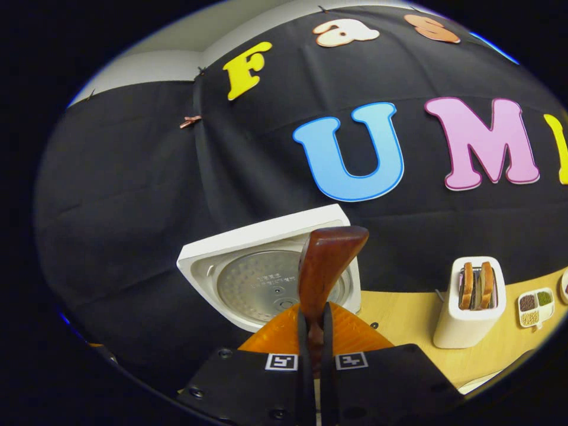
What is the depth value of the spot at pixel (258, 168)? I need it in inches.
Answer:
27.5 in.
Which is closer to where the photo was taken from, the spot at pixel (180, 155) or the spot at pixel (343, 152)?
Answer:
Looks like the spot at pixel (343, 152).
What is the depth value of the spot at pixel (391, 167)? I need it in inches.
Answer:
The depth is 17.8 in.
